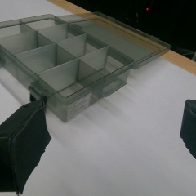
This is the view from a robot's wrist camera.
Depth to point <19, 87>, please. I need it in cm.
23.9 cm
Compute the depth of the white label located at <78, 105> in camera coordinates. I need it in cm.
20.5 cm
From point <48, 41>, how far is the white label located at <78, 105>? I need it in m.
0.122 m
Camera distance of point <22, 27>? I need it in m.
0.295 m
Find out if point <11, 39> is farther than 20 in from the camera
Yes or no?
No
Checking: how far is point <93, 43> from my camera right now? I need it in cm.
29.2 cm
